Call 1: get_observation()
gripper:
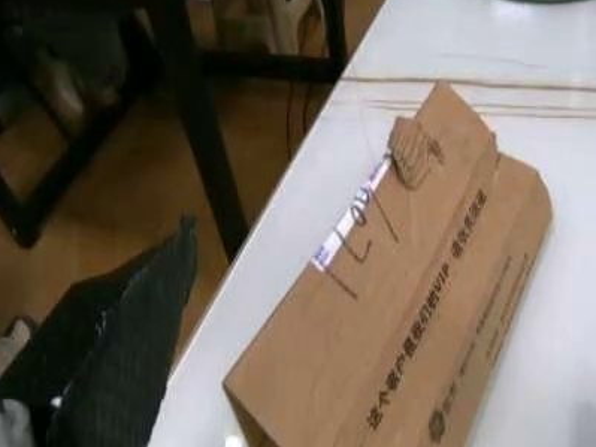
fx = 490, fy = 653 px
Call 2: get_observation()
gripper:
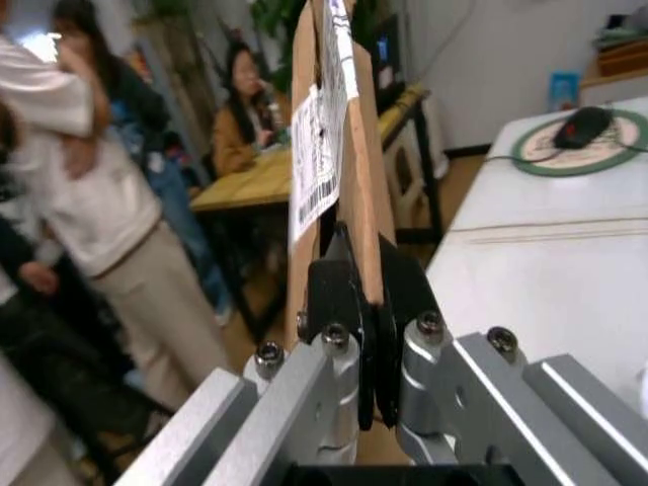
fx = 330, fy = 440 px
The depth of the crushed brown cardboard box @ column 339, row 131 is 14 cm.
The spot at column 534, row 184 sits 59 cm from the camera.
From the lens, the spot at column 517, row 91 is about 218 cm away.
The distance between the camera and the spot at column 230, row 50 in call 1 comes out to 207 cm.
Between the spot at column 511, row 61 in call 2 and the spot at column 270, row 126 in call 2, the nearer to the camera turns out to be the spot at column 270, row 126 in call 2.
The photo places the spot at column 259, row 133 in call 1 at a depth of 180 cm.
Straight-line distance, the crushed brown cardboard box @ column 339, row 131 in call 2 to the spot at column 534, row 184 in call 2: 59 cm.
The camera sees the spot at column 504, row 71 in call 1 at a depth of 41 cm.
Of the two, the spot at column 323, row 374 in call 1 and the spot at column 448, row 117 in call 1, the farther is the spot at column 448, row 117 in call 1.
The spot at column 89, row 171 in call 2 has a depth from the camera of 96 cm.
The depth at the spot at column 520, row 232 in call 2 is 52 cm.
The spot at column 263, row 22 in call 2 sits 231 cm from the camera.
